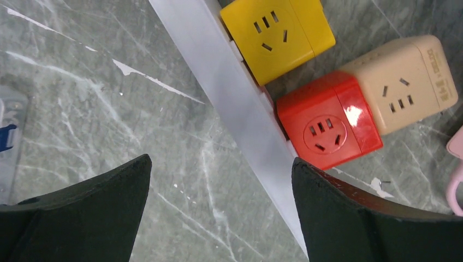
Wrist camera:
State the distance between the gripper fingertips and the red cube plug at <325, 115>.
Approximately 8.3 cm.
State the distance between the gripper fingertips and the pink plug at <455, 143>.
Approximately 22.6 cm.
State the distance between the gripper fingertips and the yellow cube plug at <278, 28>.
Approximately 9.5 cm.
